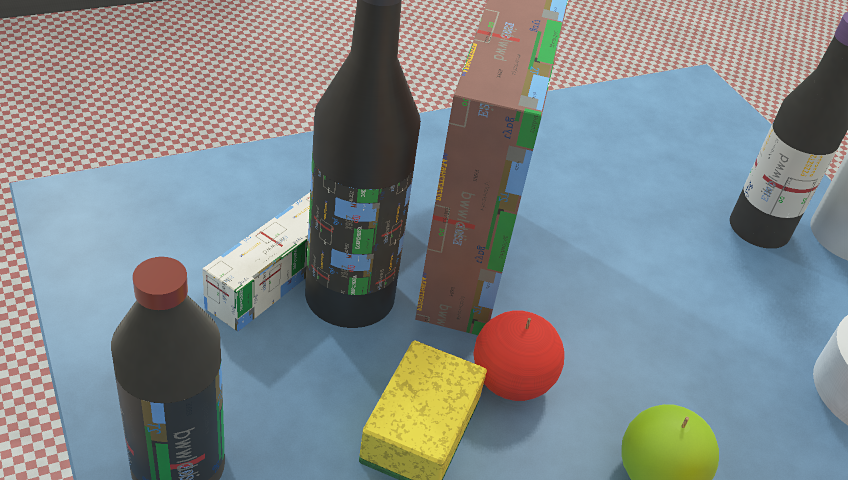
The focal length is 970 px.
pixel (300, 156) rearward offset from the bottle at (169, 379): 37 cm
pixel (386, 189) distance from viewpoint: 69 cm
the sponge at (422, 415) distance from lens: 68 cm
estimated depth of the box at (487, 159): 68 cm
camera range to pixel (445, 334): 80 cm
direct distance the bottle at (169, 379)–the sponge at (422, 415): 19 cm
